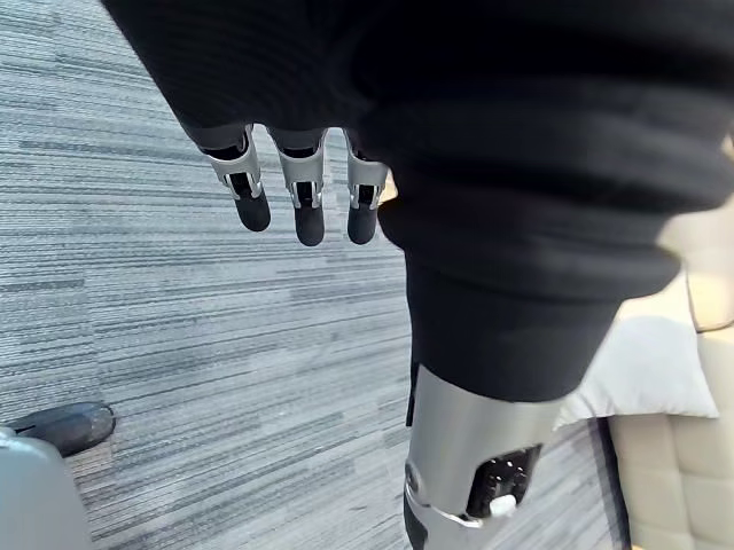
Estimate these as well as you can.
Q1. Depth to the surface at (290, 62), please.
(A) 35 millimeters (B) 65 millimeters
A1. B

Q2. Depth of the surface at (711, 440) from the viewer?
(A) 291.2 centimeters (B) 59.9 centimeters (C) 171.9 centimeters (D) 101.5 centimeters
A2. D

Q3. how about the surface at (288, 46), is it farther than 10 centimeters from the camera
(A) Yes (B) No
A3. B

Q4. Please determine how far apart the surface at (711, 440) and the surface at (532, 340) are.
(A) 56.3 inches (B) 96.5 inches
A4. A

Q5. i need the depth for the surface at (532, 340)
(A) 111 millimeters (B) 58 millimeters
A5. B

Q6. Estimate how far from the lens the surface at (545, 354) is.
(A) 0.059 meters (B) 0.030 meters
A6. A

